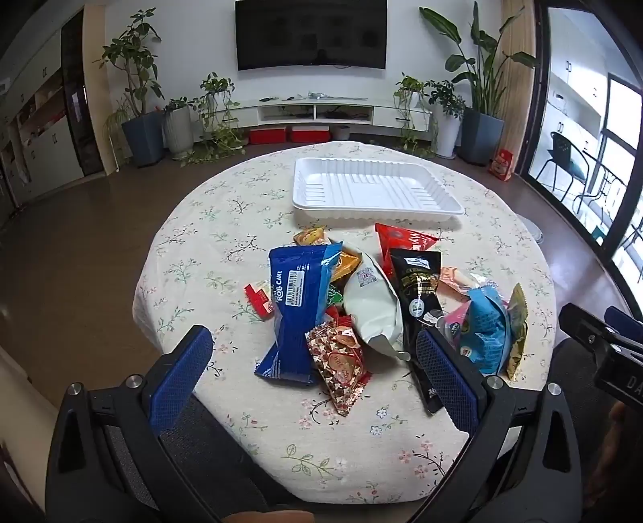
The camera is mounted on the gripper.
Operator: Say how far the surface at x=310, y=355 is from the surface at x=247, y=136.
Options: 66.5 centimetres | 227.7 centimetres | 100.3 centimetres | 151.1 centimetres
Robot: 227.7 centimetres
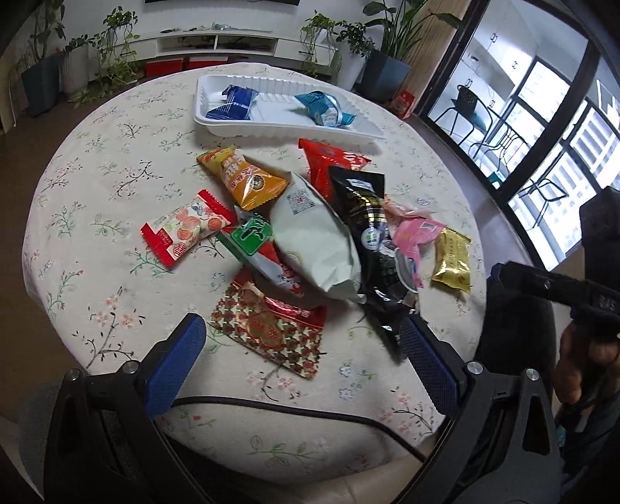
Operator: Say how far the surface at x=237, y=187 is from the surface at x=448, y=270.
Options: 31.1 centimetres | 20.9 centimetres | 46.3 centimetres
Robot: 20.9 centimetres
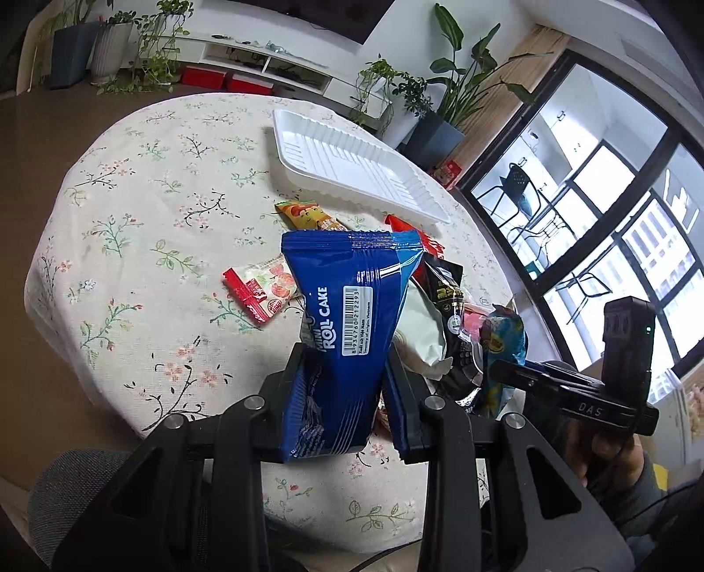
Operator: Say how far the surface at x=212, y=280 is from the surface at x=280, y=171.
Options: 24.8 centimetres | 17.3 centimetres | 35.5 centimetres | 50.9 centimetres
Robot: 17.3 centimetres
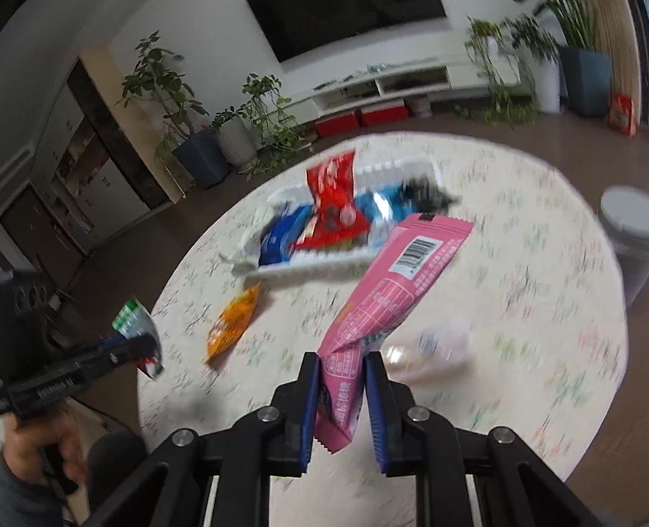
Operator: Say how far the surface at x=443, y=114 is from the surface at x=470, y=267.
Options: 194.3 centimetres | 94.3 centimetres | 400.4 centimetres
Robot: 194.3 centimetres
